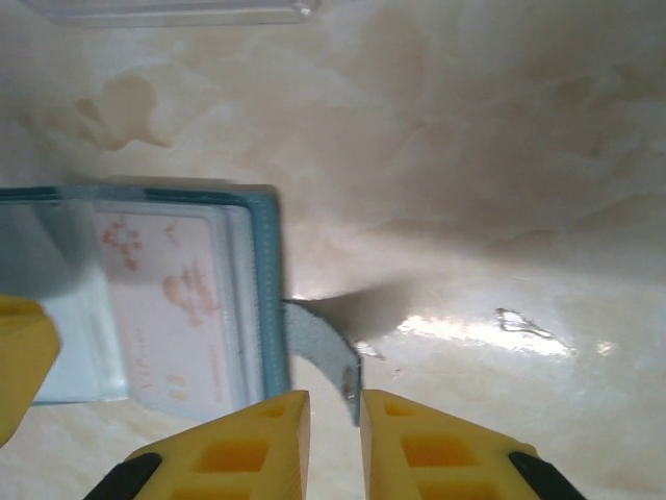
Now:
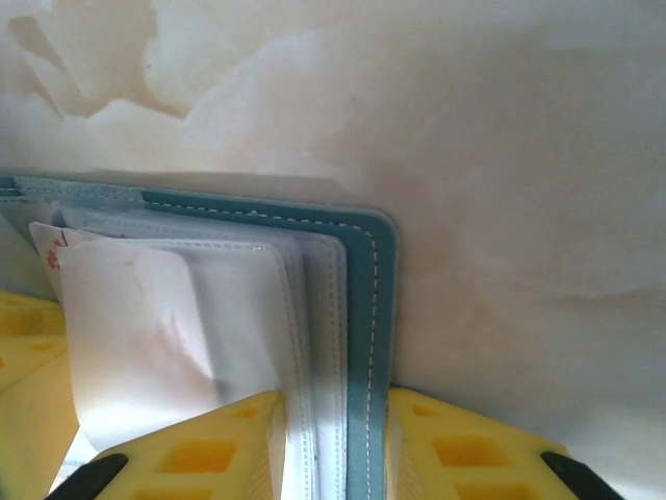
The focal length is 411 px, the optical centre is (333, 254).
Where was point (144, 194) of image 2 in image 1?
[144, 190]
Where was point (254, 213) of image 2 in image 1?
[206, 197]
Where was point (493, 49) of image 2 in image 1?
[307, 109]
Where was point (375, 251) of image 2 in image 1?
[265, 214]
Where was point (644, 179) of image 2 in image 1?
[379, 164]
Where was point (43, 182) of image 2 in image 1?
[85, 190]
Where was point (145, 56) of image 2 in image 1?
[149, 117]
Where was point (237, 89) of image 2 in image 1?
[196, 132]
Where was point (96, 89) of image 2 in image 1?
[121, 134]
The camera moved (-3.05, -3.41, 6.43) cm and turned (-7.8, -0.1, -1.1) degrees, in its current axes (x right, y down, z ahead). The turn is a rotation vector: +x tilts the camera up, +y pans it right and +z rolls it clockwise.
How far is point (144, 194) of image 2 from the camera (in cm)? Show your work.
Same point in image 1: (144, 190)
Lens distortion: small
With the camera's turn undone = (144, 190) rotated by (7.8, 0.1, 1.1) degrees = (141, 127)
Shift in y = 127 - 194 = -67 px
Pixels from centre = 127 - 254 = -127 px
Depth = (focal length * move down - pixels from centre * move ahead) / shift = (411 * (-3.41) - (-127) * 6.43) / (-67) = (-1401.51 - (-816.61)) / (-67) = -584.9 / (-67) = 8.7 cm
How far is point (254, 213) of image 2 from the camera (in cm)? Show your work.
Same point in image 1: (206, 197)
Lens distortion: small
With the camera's turn undone = (206, 197) rotated by (7.8, 0.1, 1.1) degrees = (205, 136)
Shift in y = 136 - 213 = -77 px
Pixels from centre = 136 - 254 = -118 px
Depth = (focal length * move down - pixels from centre * move ahead) / shift = (411 * (-3.41) - (-118) * 6.43) / (-77) = (-1401.51 - (-758.74)) / (-77) = -642.77 / (-77) = 8.3 cm
